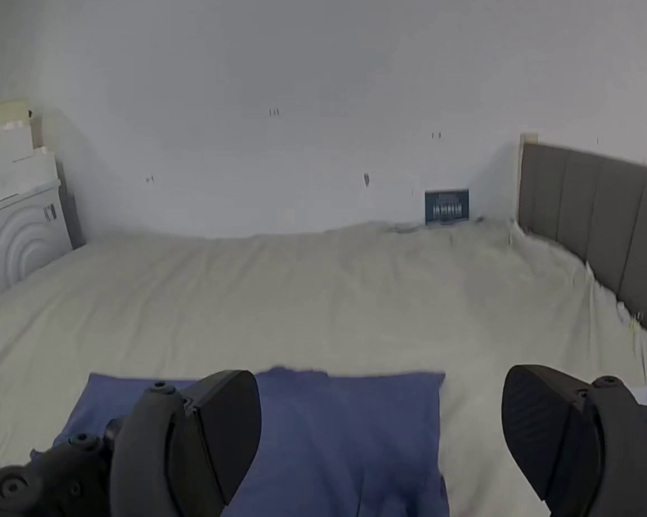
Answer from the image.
### Is the spot at pixel column 374, row 46 out past 200 cm from the camera?
No.

### Is the spot at pixel column 304, row 140 out past 50 cm from the camera?
Yes.

### Is the spot at pixel column 558, row 242 out past 97 cm from the camera?
No.

### Is the spot at pixel column 534, row 60 out past 40 cm from the camera?
Yes.

### Is the spot at pixel column 390, row 360 out past 90 cm from the camera?
No.

### Is the spot at pixel column 222, row 145 out past 250 cm from the camera?
No.

### dist the spot at pixel column 390, row 360 to the spot at pixel column 627, row 51 (cm)? Roughly is fine. Leave out the unit.
161

### Is the camera more than 200 cm away from the spot at pixel column 627, row 51?
No.

